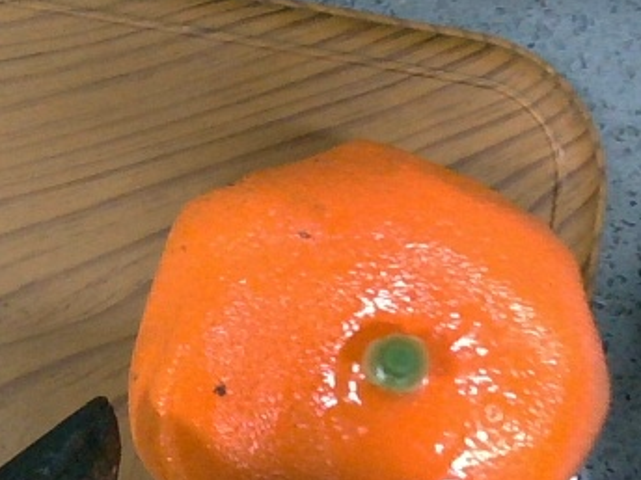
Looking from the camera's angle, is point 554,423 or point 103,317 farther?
point 103,317

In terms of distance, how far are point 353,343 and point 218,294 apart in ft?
0.062

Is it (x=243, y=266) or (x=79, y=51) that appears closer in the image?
(x=243, y=266)

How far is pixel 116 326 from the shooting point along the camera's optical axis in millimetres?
153

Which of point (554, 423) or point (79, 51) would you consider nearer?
point (554, 423)

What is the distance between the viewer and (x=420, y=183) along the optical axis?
104mm

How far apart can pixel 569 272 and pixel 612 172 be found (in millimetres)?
79

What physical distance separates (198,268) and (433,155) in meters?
0.075

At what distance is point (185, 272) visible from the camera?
0.342 ft

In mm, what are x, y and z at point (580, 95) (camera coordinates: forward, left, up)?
(176, -62, 34)

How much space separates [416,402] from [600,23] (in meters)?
0.124

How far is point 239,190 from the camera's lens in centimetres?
10.8

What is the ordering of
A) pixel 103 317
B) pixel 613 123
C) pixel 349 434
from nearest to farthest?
pixel 349 434
pixel 103 317
pixel 613 123

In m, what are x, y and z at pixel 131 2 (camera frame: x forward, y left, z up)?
(0.163, 0.040, 0.050)

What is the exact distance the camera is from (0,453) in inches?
5.87

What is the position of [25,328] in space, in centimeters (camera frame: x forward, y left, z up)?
(15.3, 6.0, -1.8)

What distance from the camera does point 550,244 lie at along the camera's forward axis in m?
0.107

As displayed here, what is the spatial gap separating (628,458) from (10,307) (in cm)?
13.9

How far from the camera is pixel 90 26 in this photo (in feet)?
0.530

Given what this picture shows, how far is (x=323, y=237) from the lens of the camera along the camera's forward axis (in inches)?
3.86

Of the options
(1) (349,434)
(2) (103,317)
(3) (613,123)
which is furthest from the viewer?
(3) (613,123)

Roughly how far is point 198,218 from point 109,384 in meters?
0.061

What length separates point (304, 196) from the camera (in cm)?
10.2
